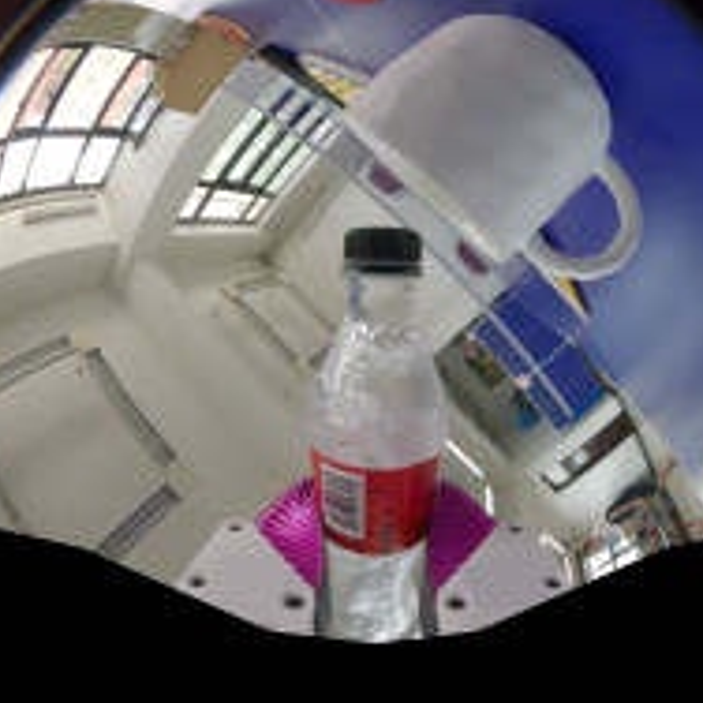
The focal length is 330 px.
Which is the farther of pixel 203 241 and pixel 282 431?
pixel 203 241

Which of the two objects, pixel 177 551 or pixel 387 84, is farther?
pixel 177 551

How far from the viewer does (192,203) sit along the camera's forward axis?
4.015 m

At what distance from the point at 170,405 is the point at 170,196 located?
2.169 m

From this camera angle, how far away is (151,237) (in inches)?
118.10

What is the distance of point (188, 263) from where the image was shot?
15.128 ft

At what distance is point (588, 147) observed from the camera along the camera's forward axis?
8.2cm

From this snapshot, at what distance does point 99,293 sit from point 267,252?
13.615 ft

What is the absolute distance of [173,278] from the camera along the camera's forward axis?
4.186 metres

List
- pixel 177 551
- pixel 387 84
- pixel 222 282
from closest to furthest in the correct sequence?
pixel 387 84 < pixel 177 551 < pixel 222 282

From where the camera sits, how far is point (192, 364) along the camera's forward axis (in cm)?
309.4

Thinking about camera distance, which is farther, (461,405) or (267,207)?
(461,405)

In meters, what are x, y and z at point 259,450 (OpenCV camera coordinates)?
(-0.953, 1.015, 3.175)

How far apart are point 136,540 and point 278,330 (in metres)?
4.110

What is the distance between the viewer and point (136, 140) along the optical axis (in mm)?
2497

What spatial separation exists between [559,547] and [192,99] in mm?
9798

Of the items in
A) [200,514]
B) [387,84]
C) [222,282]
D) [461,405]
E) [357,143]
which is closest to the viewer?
[387,84]

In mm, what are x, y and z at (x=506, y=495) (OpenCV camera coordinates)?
(3471, 3311, 6323)

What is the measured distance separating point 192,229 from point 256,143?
1562 millimetres

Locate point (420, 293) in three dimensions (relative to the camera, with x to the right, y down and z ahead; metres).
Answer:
(1.324, -1.121, 6.151)

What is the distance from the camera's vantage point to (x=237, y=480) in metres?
2.937

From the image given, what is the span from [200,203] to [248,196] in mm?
1154

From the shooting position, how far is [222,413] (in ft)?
10.398
